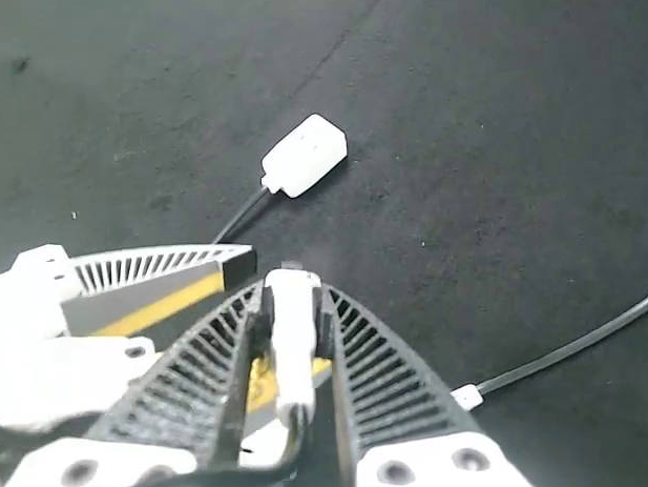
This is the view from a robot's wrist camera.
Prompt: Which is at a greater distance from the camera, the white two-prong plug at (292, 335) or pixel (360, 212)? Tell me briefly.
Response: Looks like pixel (360, 212).

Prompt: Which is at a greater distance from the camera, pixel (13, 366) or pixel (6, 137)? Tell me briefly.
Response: Looks like pixel (6, 137).

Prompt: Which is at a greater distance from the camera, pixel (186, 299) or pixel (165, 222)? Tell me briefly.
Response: Looks like pixel (165, 222).

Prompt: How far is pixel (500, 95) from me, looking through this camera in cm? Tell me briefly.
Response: I'd estimate 29.8 centimetres.

